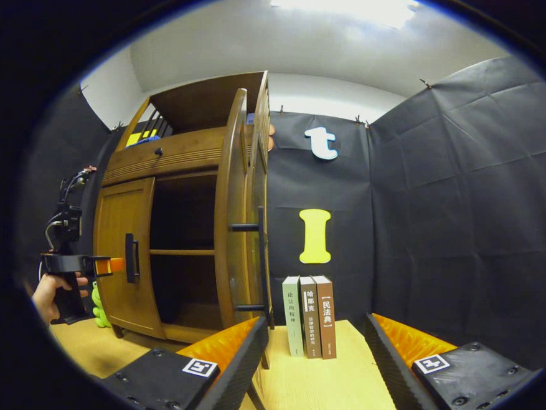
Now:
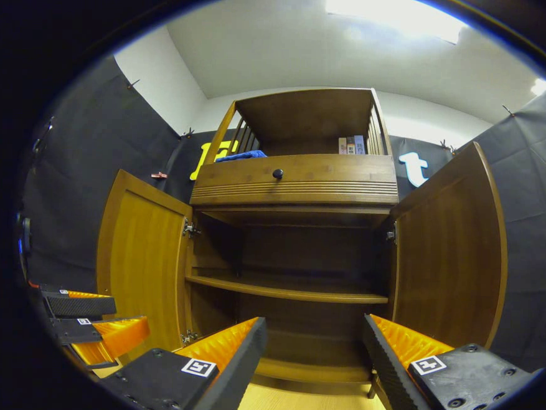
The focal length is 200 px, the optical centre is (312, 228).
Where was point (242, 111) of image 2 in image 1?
[156, 104]
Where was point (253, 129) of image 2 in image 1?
[165, 118]
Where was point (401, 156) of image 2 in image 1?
[307, 131]
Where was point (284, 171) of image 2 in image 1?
[163, 148]
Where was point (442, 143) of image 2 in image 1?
[356, 118]
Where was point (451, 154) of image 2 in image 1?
[364, 128]
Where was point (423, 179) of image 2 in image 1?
[329, 150]
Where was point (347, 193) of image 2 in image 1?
[207, 159]
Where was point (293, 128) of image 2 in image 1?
[199, 112]
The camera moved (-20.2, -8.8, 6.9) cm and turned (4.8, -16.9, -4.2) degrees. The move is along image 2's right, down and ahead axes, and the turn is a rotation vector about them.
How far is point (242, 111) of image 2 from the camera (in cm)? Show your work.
Same point in image 1: (156, 104)
Lens distortion: too large to triangulate
Estimated depth ≈ 77.2 cm
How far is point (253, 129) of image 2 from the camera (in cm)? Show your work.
Same point in image 1: (165, 118)
Lens distortion: too large to triangulate
Estimated depth ≈ 91.4 cm
